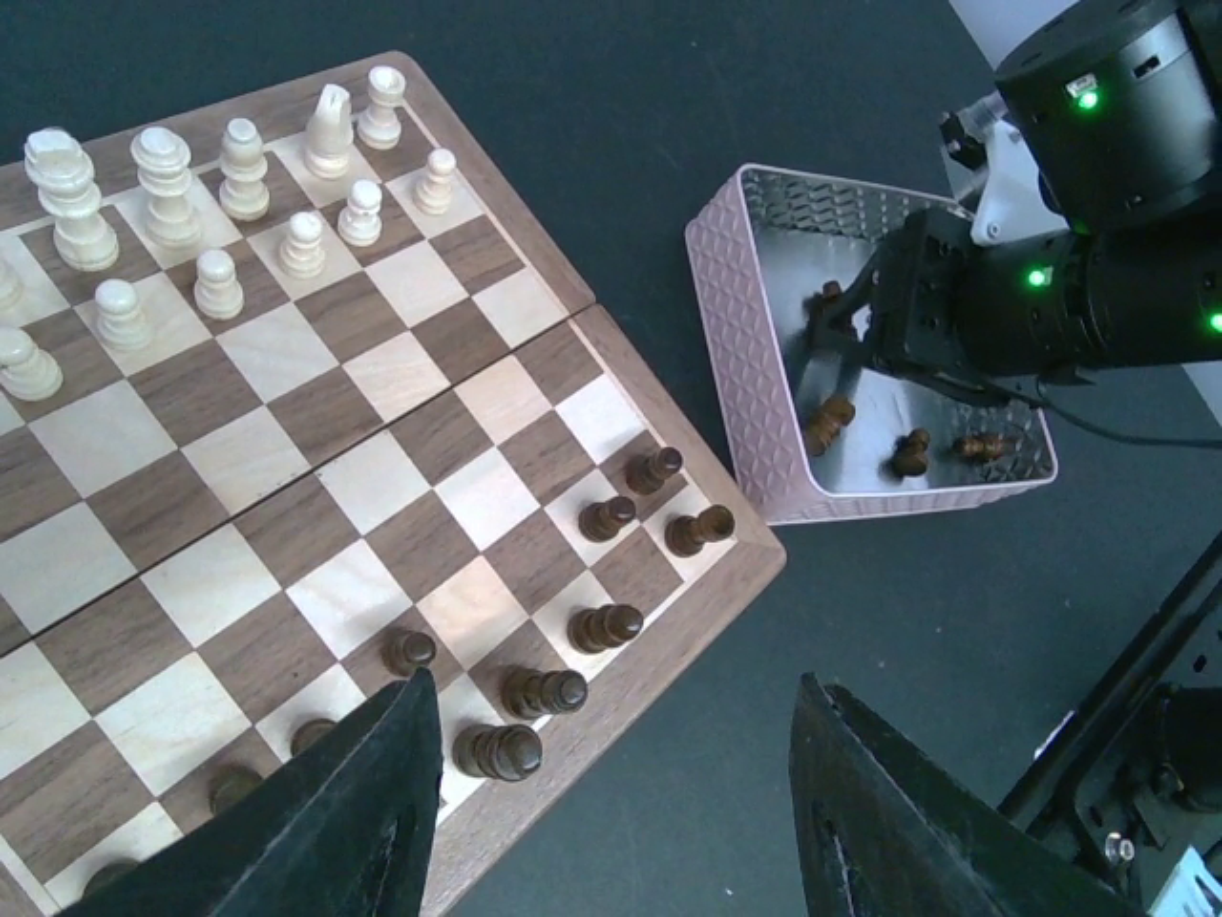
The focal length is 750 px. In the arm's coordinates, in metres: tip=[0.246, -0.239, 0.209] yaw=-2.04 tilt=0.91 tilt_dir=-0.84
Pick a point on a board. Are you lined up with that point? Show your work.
Board: at (159, 440)
Where the gripper would land if lowered straight down: (396, 745)
Gap right in the picture ~ -0.086 m
Gap up in the picture ~ 0.091 m
Picture right, in the arm's axes = (cos(yaw), sin(yaw)) = (cos(-2.04), sin(-2.04)) = (-0.452, -0.892)
Picture up, in the arm's axes = (-sin(yaw), cos(yaw)) = (0.892, -0.452)
Move = gap right * picture right + gap up * picture up = -0.086 * (-0.452, -0.892) + 0.091 * (0.892, -0.452) = (0.120, 0.036) m
Goal = tip + move = (0.246, -0.239) + (0.120, 0.036) = (0.366, -0.203) m
Distance to move = sqrt(0.120**2 + 0.036**2) = 0.125 m
Lined up (within 0.02 m)? 0.125 >= 0.02, so no
